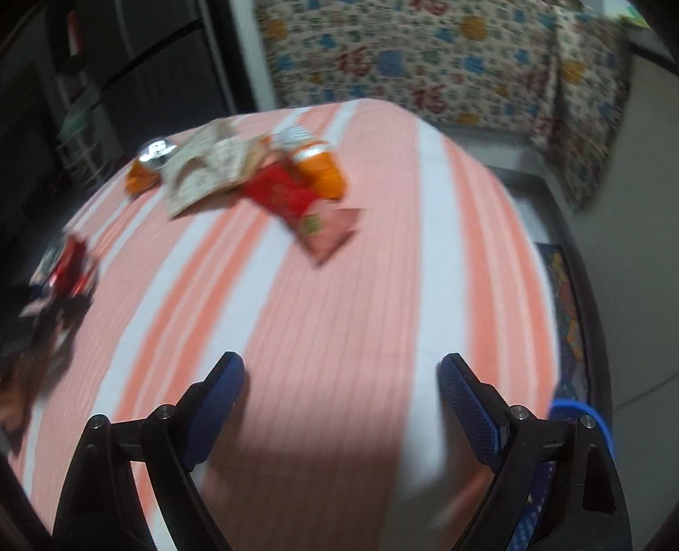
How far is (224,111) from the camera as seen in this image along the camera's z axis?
0.843 m

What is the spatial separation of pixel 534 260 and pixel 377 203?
0.398 feet

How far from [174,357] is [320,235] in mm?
115

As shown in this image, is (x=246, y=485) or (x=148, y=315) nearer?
(x=246, y=485)

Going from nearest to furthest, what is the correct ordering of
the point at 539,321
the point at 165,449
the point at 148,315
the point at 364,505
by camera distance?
1. the point at 165,449
2. the point at 364,505
3. the point at 539,321
4. the point at 148,315

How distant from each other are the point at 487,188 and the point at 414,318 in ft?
0.462

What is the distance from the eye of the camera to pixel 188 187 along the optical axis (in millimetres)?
206

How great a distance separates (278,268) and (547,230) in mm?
1012

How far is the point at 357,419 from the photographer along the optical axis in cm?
10.7

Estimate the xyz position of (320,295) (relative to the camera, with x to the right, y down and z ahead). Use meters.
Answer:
(-0.011, 0.011, 0.150)

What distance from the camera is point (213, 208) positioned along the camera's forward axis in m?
0.223

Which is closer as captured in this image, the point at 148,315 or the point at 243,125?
the point at 148,315

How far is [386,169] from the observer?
0.219 meters

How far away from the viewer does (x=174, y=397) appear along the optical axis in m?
0.120

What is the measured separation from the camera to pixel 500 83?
577 millimetres

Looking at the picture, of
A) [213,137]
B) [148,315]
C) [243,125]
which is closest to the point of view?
[148,315]

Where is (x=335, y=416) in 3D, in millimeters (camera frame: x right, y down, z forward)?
(-2, 63, 110)

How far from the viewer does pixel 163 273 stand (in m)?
0.182

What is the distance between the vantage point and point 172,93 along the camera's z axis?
77.2cm

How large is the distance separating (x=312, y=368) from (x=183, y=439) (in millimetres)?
74

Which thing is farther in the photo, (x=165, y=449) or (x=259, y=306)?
(x=259, y=306)

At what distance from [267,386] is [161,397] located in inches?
2.76

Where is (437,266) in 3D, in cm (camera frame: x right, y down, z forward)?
(5.7, -0.6, 15.1)
